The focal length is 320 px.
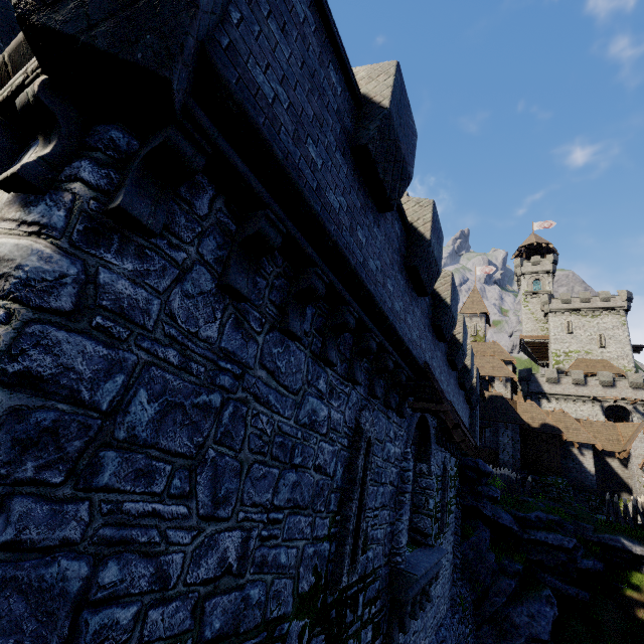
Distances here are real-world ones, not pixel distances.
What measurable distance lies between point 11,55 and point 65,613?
4.07 m

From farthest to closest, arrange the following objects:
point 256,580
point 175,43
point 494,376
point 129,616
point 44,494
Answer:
1. point 494,376
2. point 256,580
3. point 129,616
4. point 175,43
5. point 44,494

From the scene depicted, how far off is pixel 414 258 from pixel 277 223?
175 inches

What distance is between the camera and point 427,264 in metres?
7.17

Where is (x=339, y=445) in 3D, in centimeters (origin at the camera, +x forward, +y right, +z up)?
(504, 28, -193)

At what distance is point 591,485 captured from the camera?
96.5 feet

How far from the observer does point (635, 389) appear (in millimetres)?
41875

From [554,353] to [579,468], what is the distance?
90.3 feet

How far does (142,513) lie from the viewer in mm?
2318

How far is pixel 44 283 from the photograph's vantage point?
1956 millimetres

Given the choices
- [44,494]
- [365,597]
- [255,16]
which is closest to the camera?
[44,494]

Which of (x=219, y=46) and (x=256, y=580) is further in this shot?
(x=256, y=580)

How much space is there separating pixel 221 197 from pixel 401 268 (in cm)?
461

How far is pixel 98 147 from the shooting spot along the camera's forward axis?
2295 millimetres

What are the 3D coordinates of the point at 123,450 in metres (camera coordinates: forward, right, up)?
(2.21, -1.36, -0.88)

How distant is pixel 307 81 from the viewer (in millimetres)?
3631

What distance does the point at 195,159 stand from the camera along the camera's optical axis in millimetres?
2449

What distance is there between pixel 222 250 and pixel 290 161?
1.18 m

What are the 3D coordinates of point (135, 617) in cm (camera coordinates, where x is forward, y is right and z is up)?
(226, -131, -207)

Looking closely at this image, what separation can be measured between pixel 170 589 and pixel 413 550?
830cm

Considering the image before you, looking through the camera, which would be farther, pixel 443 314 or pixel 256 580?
pixel 443 314

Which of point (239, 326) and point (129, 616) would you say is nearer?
point (129, 616)

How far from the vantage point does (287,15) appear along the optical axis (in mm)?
3311
